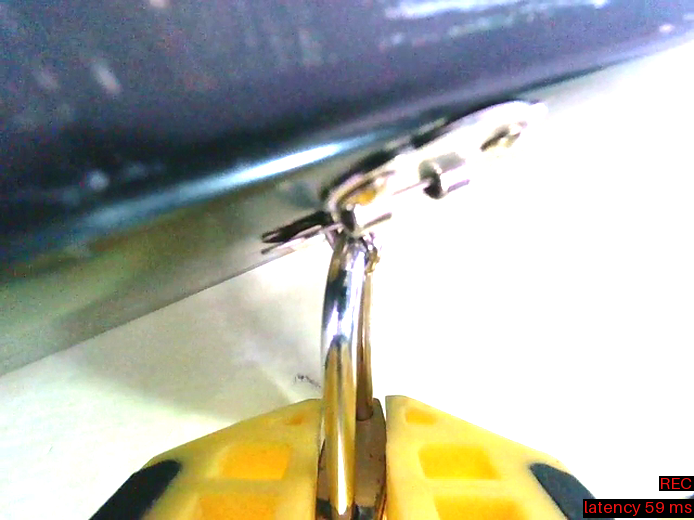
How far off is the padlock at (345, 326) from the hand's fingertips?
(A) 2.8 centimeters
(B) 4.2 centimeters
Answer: B
